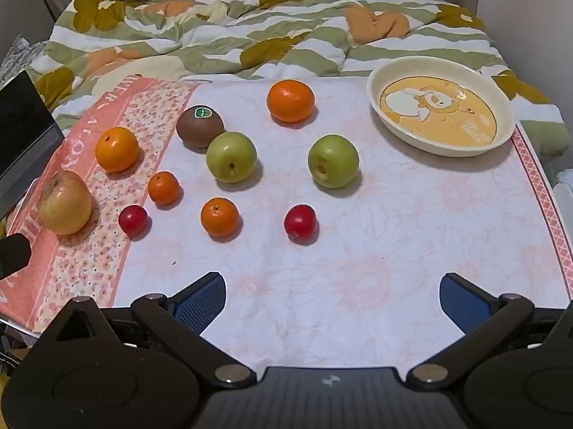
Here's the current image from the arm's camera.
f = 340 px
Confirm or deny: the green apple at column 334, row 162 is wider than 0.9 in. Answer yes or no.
yes
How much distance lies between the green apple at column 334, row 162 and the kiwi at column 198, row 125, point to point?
6.7 in
